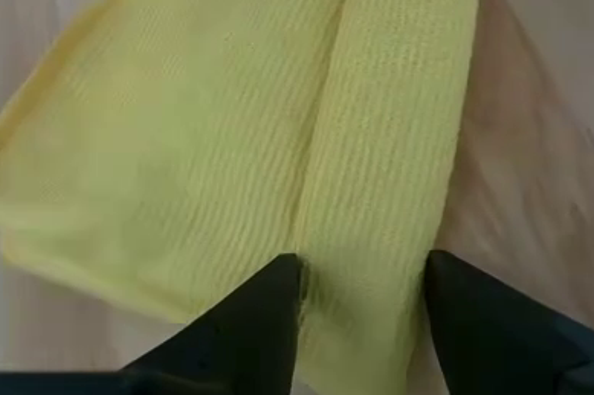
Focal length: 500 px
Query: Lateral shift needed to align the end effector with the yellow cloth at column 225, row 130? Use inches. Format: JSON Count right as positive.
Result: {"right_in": -1.3}
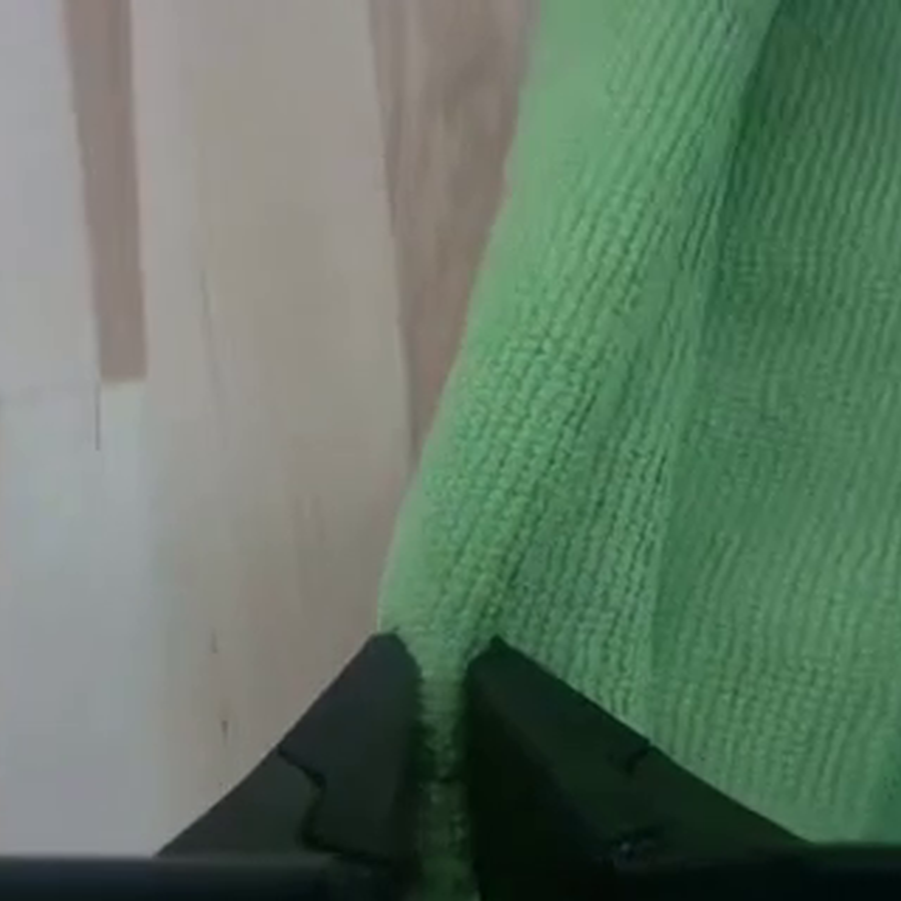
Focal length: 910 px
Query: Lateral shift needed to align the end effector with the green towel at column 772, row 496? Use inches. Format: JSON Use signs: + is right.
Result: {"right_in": 1.9}
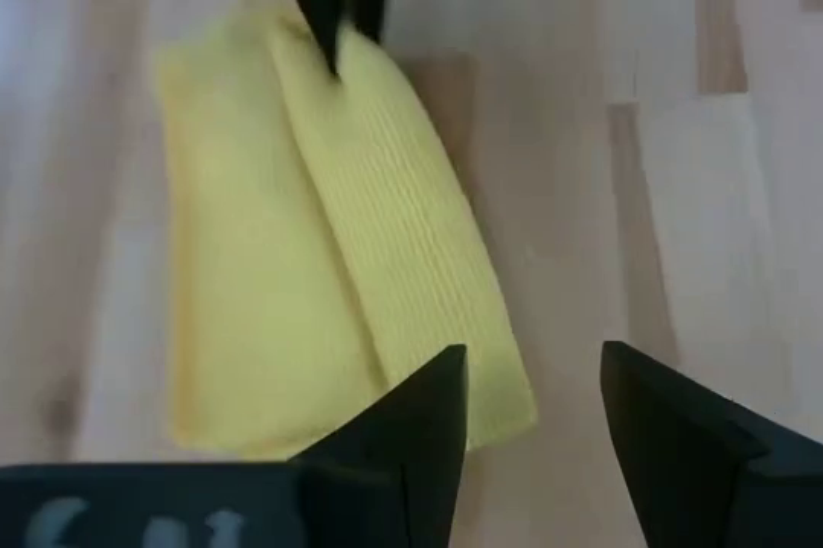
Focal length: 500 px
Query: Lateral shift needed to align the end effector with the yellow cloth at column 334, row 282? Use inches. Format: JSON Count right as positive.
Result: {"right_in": -2.2}
